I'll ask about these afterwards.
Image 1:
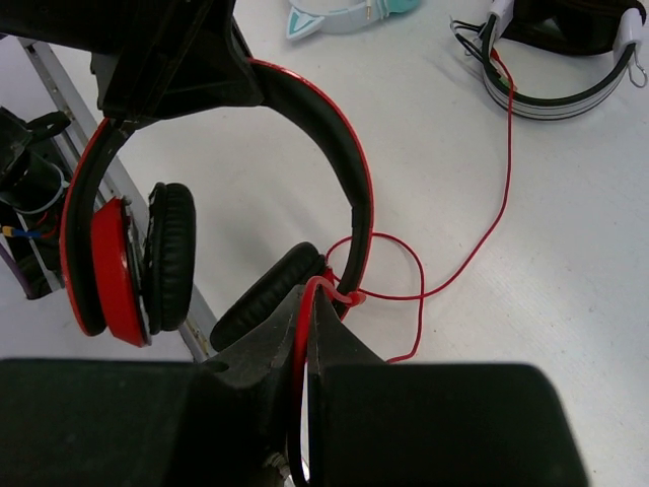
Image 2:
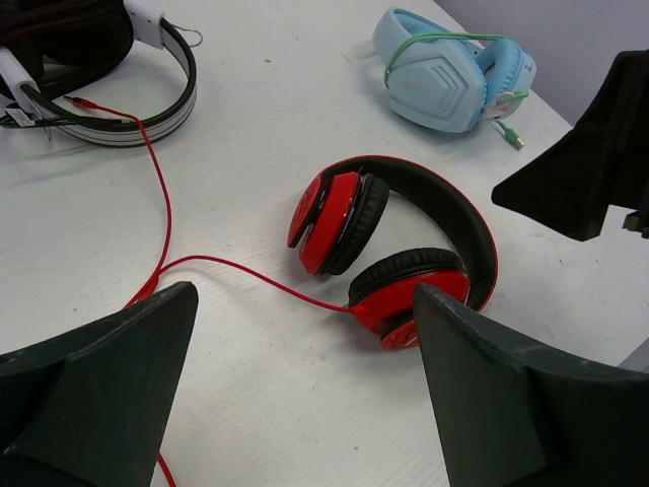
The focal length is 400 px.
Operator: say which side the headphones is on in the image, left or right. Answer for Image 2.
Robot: right
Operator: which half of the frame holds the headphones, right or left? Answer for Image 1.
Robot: left
